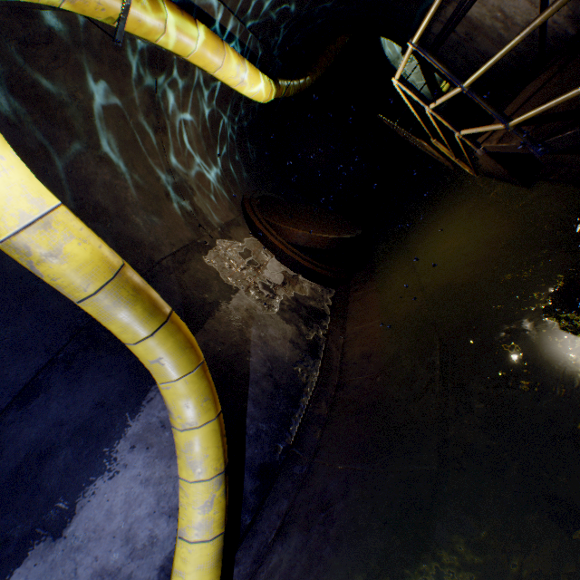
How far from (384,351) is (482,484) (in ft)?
6.39

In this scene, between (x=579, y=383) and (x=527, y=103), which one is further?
(x=527, y=103)

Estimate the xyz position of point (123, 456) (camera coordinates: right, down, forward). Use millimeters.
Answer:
(-1599, 1599, 2789)

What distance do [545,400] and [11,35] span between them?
4.86m

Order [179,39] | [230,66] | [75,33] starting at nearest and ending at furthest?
[75,33], [179,39], [230,66]

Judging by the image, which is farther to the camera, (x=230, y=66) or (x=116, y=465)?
(x=230, y=66)

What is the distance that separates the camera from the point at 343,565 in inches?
92.4

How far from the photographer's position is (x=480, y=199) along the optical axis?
4754mm

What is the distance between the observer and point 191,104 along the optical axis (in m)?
4.70

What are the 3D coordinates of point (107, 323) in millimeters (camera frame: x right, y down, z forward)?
(-1267, 236, 2012)

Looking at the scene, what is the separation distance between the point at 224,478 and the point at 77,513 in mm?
1424

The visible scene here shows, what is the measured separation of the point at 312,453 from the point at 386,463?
35.4 inches

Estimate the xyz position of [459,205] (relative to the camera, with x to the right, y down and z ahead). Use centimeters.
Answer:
(312, -156, 533)

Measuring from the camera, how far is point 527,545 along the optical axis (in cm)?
162

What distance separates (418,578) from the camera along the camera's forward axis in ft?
6.40

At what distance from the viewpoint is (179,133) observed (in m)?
4.54

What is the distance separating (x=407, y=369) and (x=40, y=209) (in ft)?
11.4

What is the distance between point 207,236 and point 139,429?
2.80 metres

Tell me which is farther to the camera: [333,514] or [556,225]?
[556,225]

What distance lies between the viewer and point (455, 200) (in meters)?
5.65

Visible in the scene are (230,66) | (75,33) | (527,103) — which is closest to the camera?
(75,33)

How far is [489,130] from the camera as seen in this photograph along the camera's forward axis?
254cm

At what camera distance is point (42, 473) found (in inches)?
103
